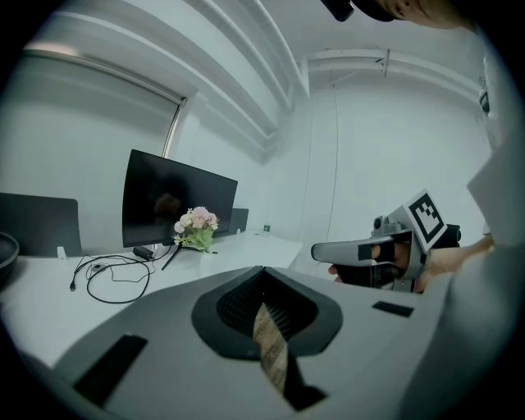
The distance from the camera to the flowers comes out to 15.6in.
The estimated width of the flowers is 5.4in.
